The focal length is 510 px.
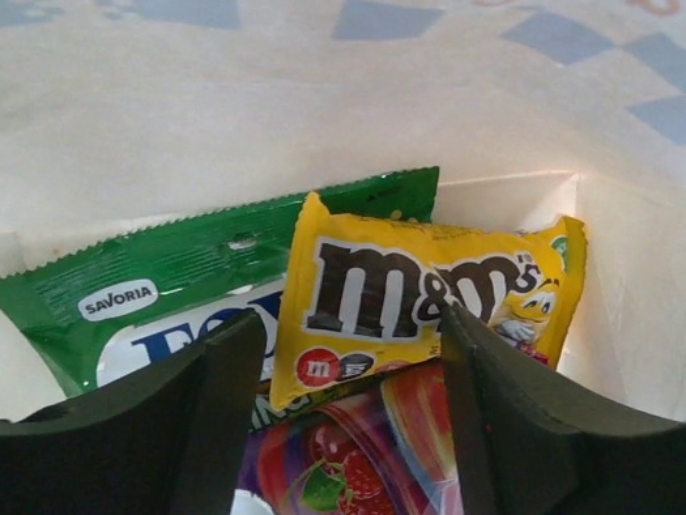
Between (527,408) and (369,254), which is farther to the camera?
(369,254)

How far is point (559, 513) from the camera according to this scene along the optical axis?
0.06 meters

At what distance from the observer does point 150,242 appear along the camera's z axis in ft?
0.52

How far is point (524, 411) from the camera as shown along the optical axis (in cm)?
7.3

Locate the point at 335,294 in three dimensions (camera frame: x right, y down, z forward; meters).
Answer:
(-0.002, 0.010, 0.143)

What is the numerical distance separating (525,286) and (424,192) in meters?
0.05

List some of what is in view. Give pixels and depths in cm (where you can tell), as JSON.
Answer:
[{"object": "crosswise yellow packet", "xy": [410, 288], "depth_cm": 14.9}, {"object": "bag", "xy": [149, 131]}]

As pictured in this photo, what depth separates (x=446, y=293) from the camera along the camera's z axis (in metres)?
0.15

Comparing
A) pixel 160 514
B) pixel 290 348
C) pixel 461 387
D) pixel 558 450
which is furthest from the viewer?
pixel 290 348

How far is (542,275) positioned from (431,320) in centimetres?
4.9

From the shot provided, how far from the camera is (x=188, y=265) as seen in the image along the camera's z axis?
0.16m

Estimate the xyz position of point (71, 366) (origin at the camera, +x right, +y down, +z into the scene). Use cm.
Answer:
(-8.2, 3.3, 16.0)

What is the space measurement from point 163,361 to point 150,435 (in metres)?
0.03

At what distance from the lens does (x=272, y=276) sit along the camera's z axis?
6.39 inches

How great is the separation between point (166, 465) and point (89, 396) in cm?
1.8

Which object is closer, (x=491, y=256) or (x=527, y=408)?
(x=527, y=408)

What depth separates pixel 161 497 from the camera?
0.259ft

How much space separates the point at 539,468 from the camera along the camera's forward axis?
2.48 inches
